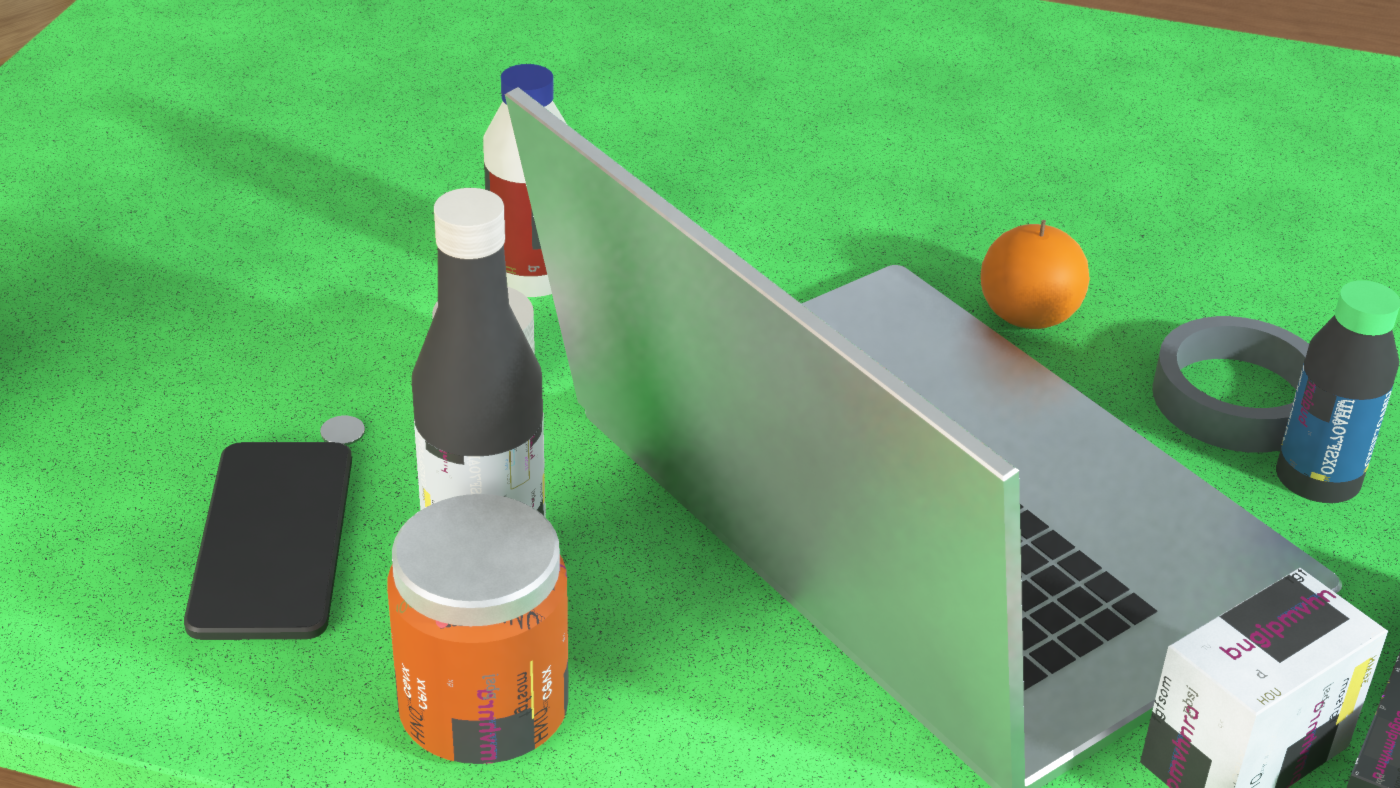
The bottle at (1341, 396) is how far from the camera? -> 105.3 cm
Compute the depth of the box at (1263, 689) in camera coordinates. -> 87.9 cm
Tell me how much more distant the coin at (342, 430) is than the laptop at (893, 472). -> 27.2 cm
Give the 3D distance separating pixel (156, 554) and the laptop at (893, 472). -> 40.9 cm
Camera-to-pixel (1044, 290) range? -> 117.4 cm
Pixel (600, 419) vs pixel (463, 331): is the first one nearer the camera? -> No
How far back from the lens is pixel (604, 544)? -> 105.3 cm
